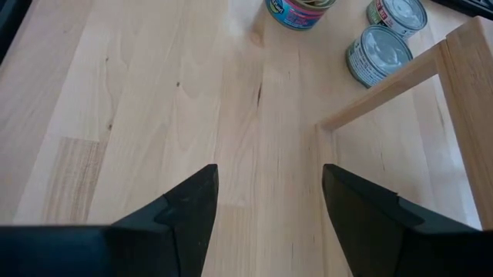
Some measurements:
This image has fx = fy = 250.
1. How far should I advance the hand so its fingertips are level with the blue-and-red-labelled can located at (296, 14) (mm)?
Around 246 mm.
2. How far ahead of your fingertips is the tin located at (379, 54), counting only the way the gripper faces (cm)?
Around 24.1 cm.
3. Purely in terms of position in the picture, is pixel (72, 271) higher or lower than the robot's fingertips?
Lower.
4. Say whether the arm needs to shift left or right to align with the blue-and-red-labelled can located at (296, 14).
Right.
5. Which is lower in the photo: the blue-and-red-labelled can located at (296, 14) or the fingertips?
The fingertips.
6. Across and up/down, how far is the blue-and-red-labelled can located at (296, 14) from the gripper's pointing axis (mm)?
Right 53 mm, up 91 mm.
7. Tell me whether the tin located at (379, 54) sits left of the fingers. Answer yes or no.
No.
